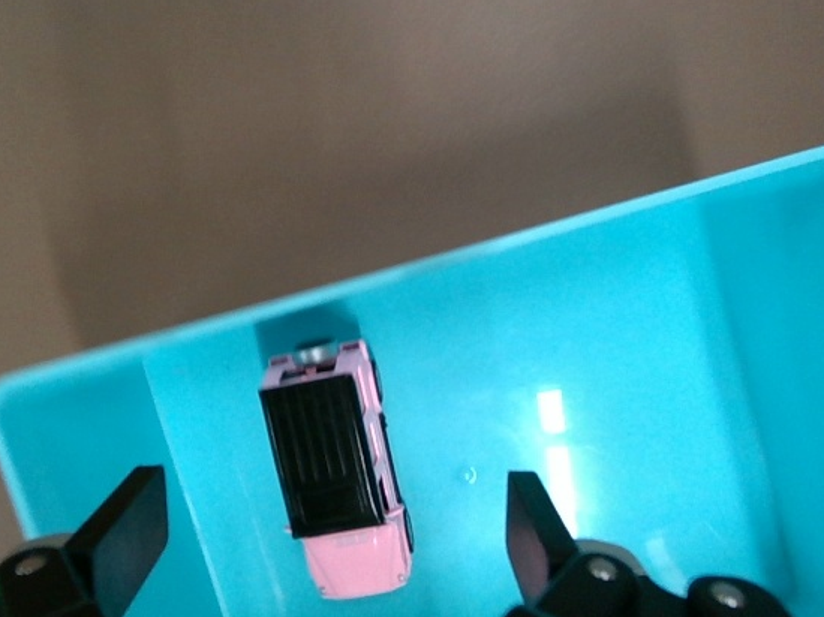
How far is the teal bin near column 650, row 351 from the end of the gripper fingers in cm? Estimated at 19.7 centimetres.
